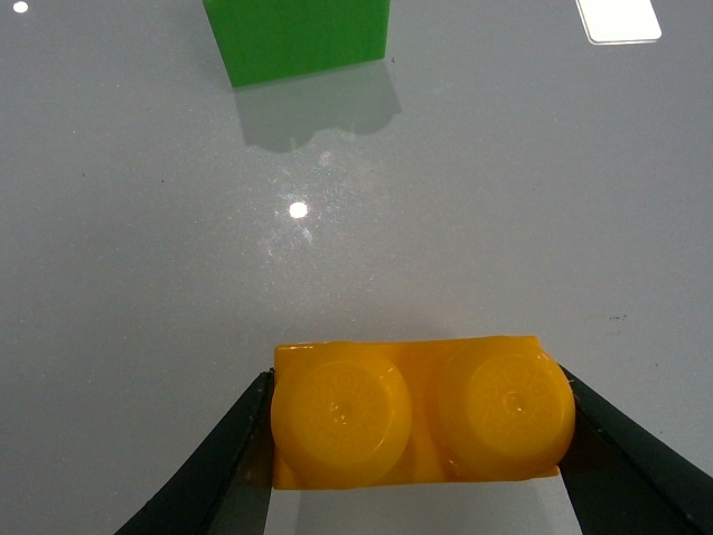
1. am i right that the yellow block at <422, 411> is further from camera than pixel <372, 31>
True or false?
false
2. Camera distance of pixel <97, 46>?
approx. 0.198 metres
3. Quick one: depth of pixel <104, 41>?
approx. 0.199 metres
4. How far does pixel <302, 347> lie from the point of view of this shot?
approx. 0.089 metres
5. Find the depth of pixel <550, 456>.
approx. 0.079 metres
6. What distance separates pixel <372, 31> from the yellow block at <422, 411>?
approx. 0.149 metres
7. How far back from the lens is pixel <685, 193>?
approx. 0.176 metres
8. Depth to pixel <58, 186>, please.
approx. 0.173 metres
